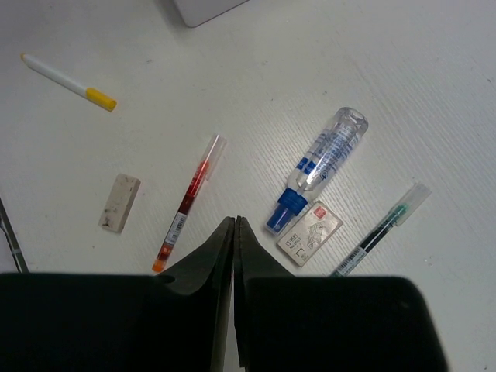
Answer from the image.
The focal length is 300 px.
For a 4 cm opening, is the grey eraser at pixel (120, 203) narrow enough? Yes
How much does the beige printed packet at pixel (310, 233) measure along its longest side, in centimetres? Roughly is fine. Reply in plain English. The length of the beige printed packet at pixel (310, 233) is about 5 cm.
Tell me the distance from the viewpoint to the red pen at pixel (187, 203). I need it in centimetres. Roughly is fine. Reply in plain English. The camera sees the red pen at pixel (187, 203) at a depth of 29 cm.
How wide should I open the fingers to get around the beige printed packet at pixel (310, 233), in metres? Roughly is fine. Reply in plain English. The breadth of the beige printed packet at pixel (310, 233) is about 0.03 m.
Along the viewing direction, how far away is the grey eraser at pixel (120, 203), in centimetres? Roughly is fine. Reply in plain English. Relative to the camera, the grey eraser at pixel (120, 203) sits at a depth of 29 cm.
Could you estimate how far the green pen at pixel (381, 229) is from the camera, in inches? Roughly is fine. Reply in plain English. Relative to the camera, the green pen at pixel (381, 229) sits at a depth of 11 in.
